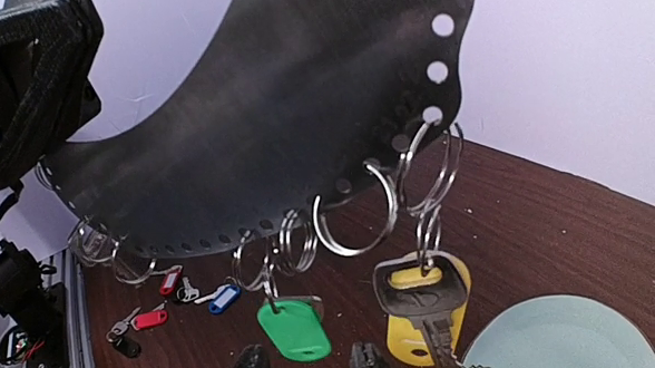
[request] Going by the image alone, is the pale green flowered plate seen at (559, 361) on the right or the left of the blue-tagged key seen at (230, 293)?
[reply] right
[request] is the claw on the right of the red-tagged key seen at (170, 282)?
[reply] Yes.
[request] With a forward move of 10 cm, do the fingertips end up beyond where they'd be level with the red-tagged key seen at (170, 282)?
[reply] No.
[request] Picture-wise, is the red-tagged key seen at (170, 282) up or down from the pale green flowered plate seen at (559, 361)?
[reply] up
